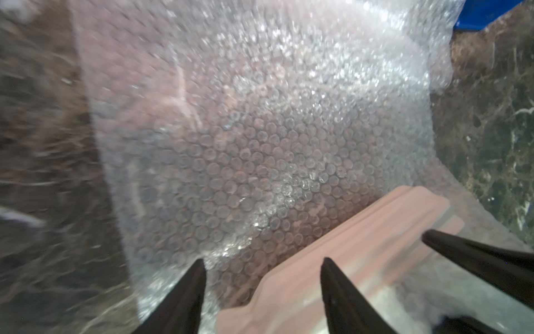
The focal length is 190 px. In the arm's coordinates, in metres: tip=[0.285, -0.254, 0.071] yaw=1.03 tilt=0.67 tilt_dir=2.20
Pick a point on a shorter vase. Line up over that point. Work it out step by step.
Shorter vase: at (360, 240)
Spot straight below the gripper: (241, 240)
Error right in the picture: about 0.074 m
Error up in the picture: about 0.005 m
Picture right, in the arm's axes = (cos(yaw), sin(yaw)) = (cos(1.03), sin(1.03)) = (0.515, 0.857)
Picture up, in the arm's axes = (-sin(yaw), cos(yaw)) = (-0.857, 0.515)
Move = error right * picture right + error up * picture up = 0.074 * (0.515, 0.857) + 0.005 * (-0.857, 0.515) = (0.034, 0.066) m
New position = tip + move = (0.285, -0.254) + (0.034, 0.066) = (0.319, -0.188) m
Length of the move = sqrt(0.034^2 + 0.066^2) = 0.074 m
Lined up before the move (within 0.02 m)? 0.074 >= 0.02, so no
